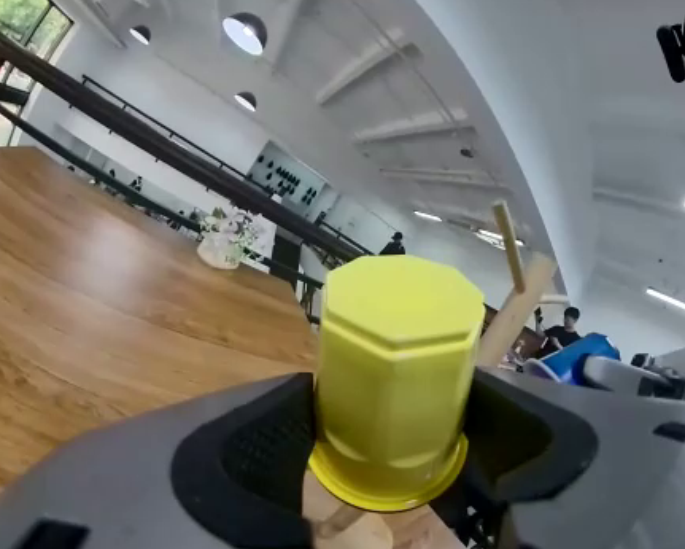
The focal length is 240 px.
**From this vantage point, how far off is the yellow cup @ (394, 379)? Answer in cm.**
5.8 cm

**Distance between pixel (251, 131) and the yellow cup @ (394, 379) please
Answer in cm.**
668.5 cm

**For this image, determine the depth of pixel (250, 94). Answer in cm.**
418.3 cm

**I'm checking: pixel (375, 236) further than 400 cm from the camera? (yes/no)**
yes

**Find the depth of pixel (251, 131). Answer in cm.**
526.0 cm

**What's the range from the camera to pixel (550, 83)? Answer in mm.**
1175 mm

